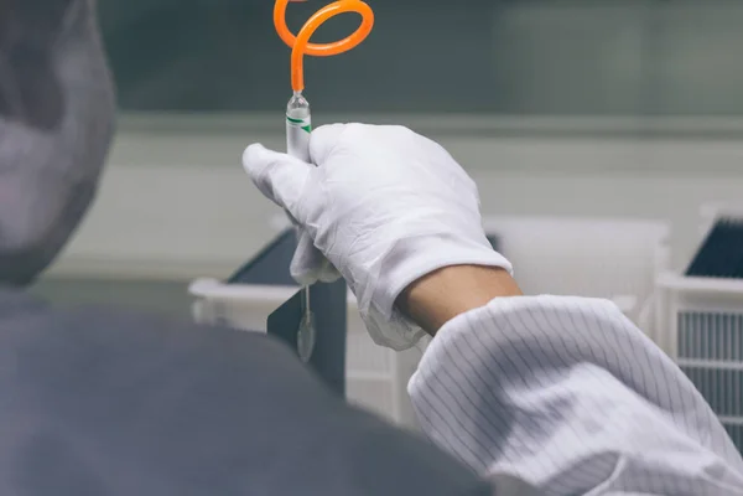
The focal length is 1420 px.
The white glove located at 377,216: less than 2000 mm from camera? Yes
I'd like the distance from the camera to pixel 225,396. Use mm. 478
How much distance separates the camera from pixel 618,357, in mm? 622
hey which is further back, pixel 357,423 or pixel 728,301 pixel 728,301
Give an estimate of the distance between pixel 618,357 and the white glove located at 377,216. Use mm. 163
